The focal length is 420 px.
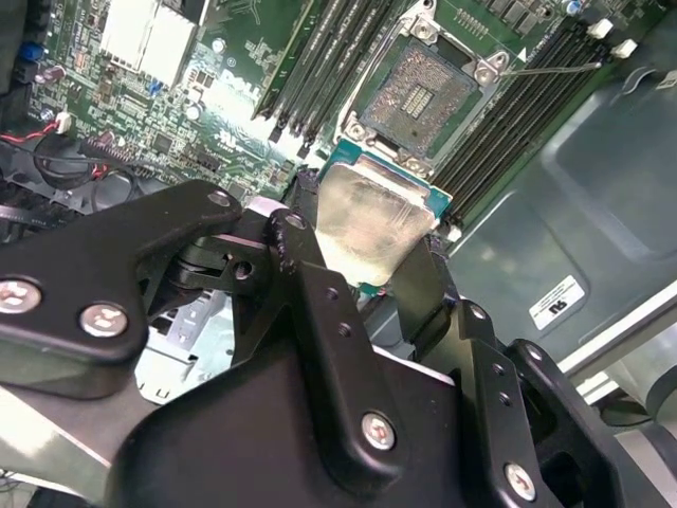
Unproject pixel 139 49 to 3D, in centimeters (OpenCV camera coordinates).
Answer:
(-11.6, -11.9, 24.5)

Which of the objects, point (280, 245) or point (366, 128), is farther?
point (366, 128)

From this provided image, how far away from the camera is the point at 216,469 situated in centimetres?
5.3

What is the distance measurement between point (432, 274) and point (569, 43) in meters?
0.197

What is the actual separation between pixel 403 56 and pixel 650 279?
175 millimetres

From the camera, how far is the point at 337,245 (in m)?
0.151

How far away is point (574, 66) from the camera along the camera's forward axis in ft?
0.819

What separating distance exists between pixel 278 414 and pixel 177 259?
0.161 feet

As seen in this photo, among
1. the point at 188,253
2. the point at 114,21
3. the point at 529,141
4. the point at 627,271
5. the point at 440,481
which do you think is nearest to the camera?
the point at 440,481

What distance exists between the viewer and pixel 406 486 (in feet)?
0.210

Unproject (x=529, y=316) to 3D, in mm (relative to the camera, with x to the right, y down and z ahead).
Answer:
(106, 36, 229)

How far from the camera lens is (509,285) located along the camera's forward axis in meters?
0.255

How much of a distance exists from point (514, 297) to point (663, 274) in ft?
0.273

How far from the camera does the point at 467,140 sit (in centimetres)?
28.0

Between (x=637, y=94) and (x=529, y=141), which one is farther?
(x=529, y=141)

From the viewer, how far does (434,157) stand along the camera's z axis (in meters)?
0.286

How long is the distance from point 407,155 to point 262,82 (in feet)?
0.346

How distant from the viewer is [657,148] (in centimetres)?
20.8

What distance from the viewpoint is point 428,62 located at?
0.823 feet

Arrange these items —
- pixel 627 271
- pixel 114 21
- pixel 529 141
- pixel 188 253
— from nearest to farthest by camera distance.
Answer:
pixel 188 253 < pixel 627 271 < pixel 114 21 < pixel 529 141

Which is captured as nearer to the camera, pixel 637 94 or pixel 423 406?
pixel 423 406

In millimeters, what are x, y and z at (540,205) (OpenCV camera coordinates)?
(128, -29, 262)
